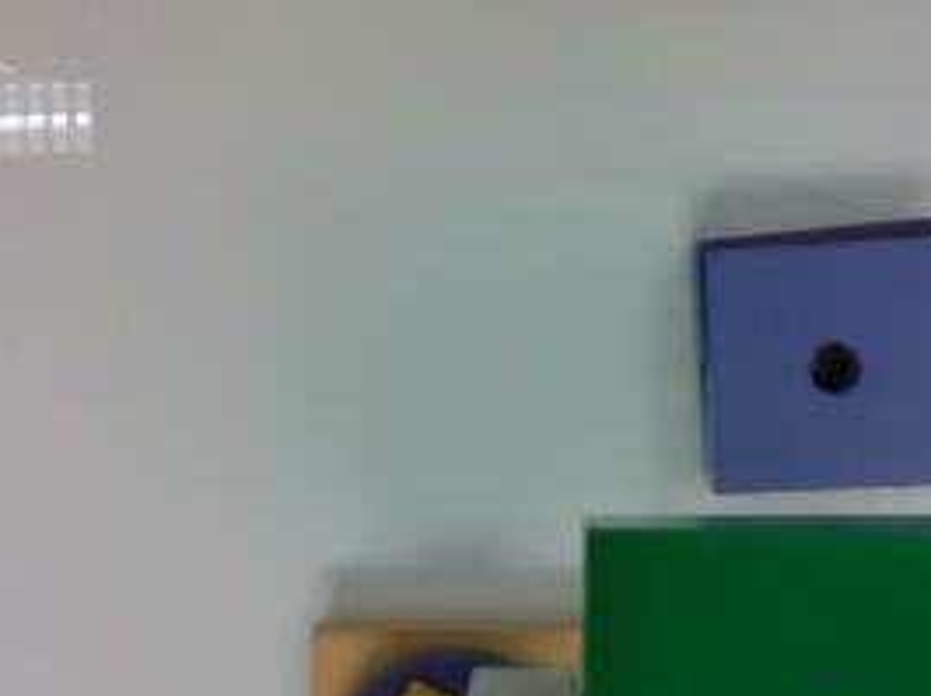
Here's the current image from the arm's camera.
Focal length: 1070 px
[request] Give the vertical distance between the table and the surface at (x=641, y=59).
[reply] 0 mm
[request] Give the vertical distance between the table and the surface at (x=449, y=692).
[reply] 37 mm
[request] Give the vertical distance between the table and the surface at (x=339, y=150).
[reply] 0 mm
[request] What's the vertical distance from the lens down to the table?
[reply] 372 mm
